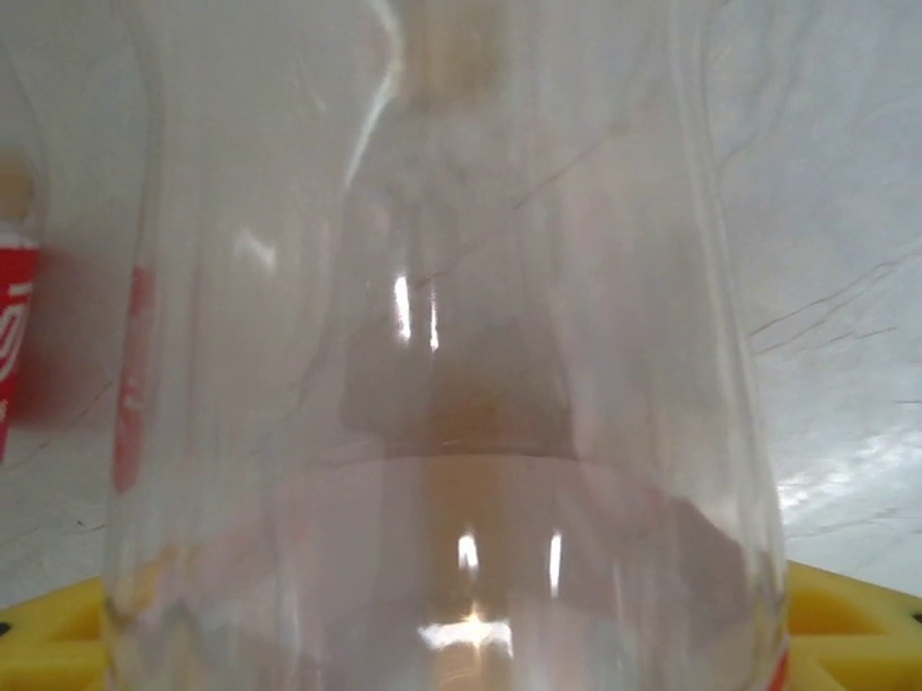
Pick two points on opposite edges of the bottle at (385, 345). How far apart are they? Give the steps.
True size ~ 13.2 cm
Opposite edges: (128, 345), (742, 345)
Size in the image = 742 - 128 = 614 px
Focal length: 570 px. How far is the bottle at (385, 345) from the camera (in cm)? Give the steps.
Depth = focal length * true size / size in the image = 570 * 13.2 / 614 = 12.3 cm
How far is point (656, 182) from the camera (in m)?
0.11
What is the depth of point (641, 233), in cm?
11.1
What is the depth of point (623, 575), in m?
0.11
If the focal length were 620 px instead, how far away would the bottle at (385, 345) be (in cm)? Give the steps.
Depth = focal length * true size / size in the image = 620 * 13.2 / 614 = 13.3 cm
